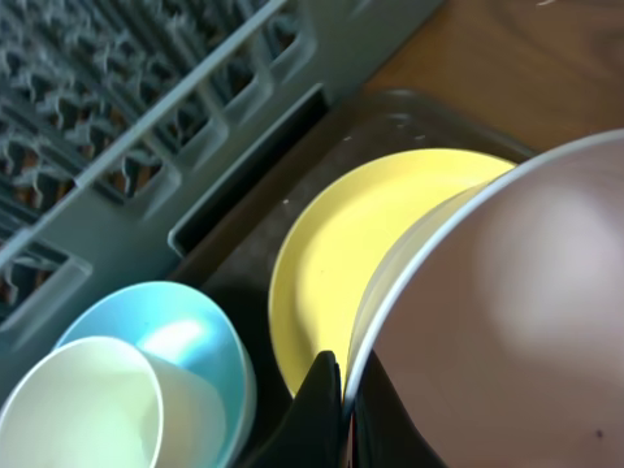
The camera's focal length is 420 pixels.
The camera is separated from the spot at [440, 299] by 12.6cm.
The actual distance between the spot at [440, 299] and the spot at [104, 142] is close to 32.0cm.
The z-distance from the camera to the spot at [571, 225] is 12.0cm.
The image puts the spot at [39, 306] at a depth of 23.6cm.
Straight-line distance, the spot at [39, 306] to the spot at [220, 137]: 13.6cm.
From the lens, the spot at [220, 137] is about 25.9cm away.
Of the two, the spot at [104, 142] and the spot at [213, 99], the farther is the spot at [104, 142].
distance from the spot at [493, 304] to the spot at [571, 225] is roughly 3.3cm
